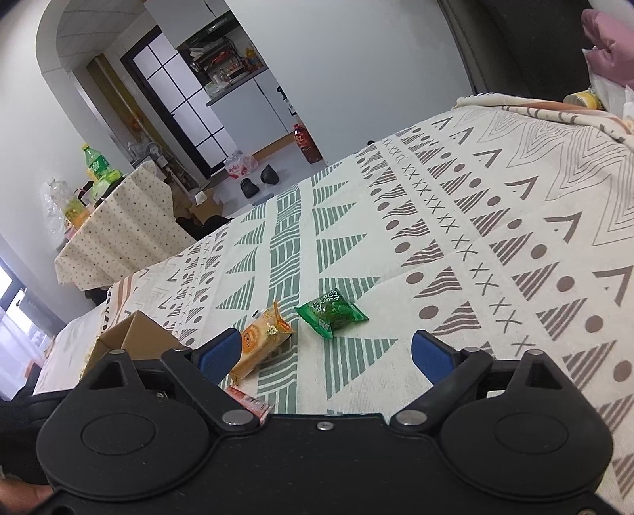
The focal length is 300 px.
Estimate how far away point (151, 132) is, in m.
2.70
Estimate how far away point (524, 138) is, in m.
0.31
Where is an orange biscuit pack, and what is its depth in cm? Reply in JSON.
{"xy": [267, 331], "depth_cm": 27.5}
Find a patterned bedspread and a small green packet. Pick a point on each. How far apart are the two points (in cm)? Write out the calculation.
Patterned bedspread: pixel (485, 227), depth ~ 27.4 cm
Small green packet: pixel (327, 313), depth ~ 27.3 cm
Gap across the image ~ 18.4 cm
Depth gap = 27.4 - 27.3 = 0.1 cm
Distance = sqrt(gap across the image**2 + depth gap**2) = sqrt(18.4**2 + 0.1**2) = 18.4 cm
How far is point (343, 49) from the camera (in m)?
1.15
